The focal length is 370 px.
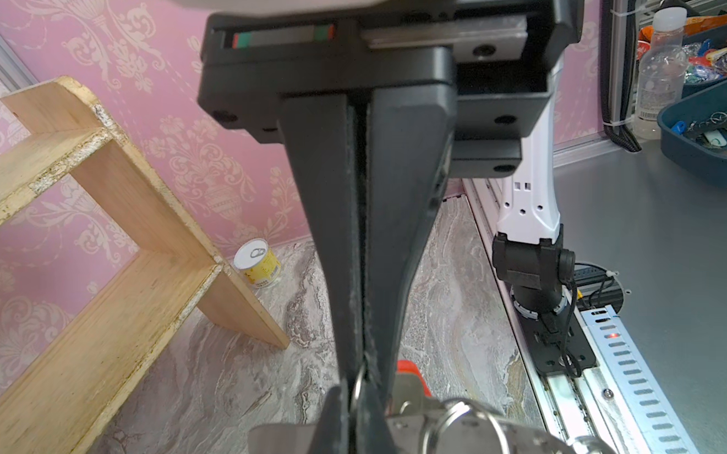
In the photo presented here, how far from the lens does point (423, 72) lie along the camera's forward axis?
0.088 meters

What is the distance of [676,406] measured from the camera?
42.8cm

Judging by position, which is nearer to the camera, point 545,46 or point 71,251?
point 545,46

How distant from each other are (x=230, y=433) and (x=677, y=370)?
23.24 inches

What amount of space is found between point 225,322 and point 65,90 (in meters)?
0.451

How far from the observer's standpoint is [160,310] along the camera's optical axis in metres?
0.486

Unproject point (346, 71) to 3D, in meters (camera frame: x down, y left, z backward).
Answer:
(-0.037, 0.004, -0.091)

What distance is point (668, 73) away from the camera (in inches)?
24.11

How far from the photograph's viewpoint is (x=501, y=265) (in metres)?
0.469

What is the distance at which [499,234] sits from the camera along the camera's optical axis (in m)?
0.463

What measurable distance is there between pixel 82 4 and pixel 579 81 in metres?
0.865

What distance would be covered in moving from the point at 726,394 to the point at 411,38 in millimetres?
538

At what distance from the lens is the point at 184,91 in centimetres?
66.9

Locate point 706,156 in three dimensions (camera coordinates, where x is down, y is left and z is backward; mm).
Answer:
(-98, -499, -548)

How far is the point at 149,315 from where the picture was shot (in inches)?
19.14

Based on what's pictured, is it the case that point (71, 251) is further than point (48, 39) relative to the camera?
Yes

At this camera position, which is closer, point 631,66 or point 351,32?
point 351,32
